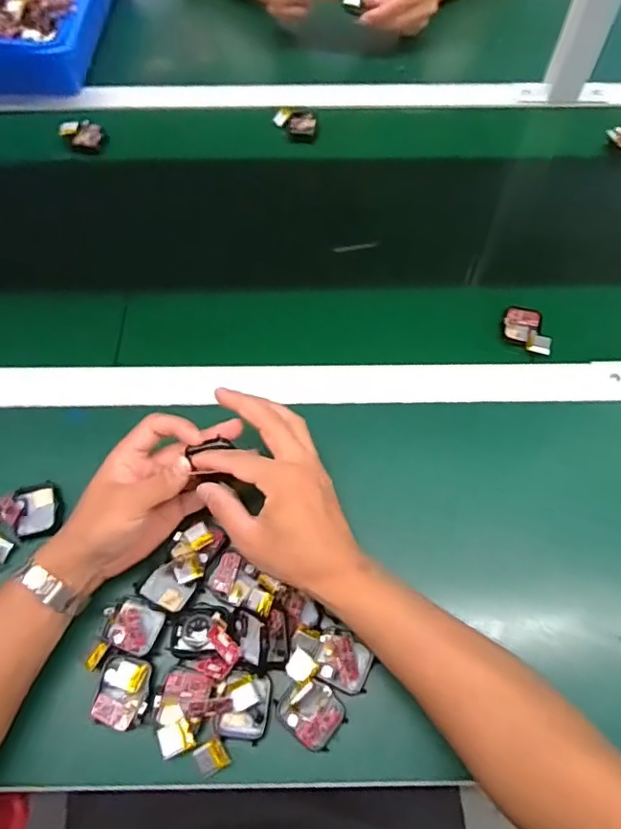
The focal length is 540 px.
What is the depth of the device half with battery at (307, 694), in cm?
39.0
